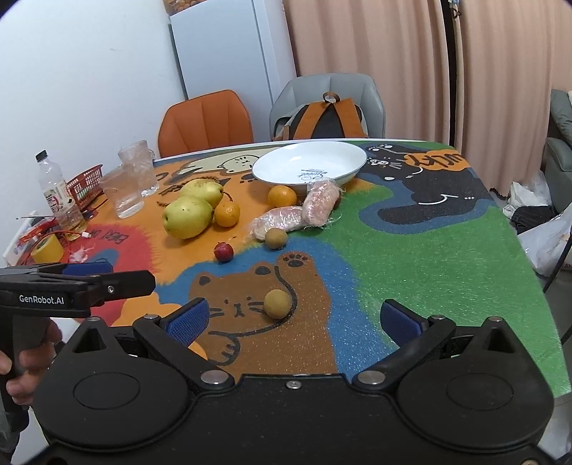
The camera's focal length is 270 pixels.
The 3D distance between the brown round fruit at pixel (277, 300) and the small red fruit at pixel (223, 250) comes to 117 millimeters.
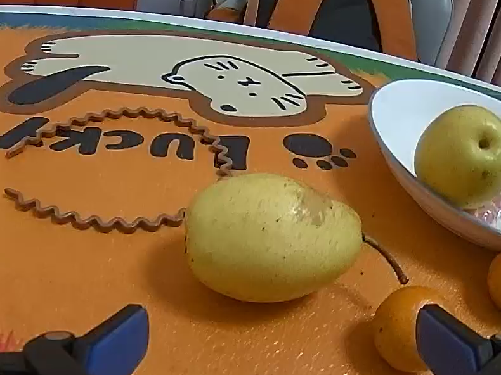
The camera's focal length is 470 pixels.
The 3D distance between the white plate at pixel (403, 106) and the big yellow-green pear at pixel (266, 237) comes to 223 millimeters.
